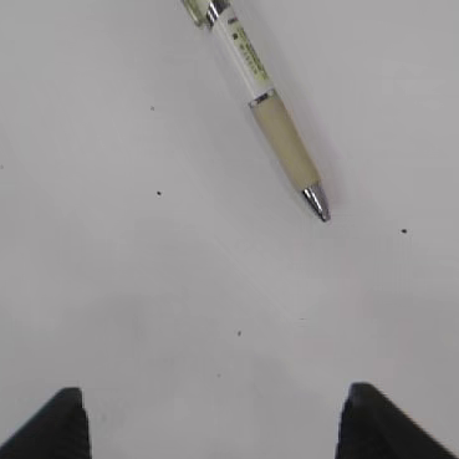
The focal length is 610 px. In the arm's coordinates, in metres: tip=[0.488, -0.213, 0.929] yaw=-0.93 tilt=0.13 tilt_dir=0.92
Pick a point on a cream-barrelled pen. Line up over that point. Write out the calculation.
Cream-barrelled pen: at (270, 121)
Going straight down, the gripper lands at: (216, 239)
Gap right in the image ≈ 0.020 m
Gap up in the image ≈ 0.047 m
Image right, in the arm's axes = (cos(yaw), sin(yaw)) = (cos(-0.93), sin(-0.93)) = (0.598, -0.802)
Image up, in the arm's axes = (-sin(yaw), cos(yaw)) = (0.802, 0.598)
Move = gap right × image right + gap up × image up = 0.020 × (0.598, -0.802) + 0.047 × (0.802, 0.598) = (0.050, 0.012) m
New position = tip + move = (0.488, -0.213) + (0.050, 0.012) = (0.538, -0.201) m
Length of the move = √(0.050² + 0.012²) = 0.051 m
Lined up to begin with (within 0.02 m)? 0.051 ≥ 0.02, so no
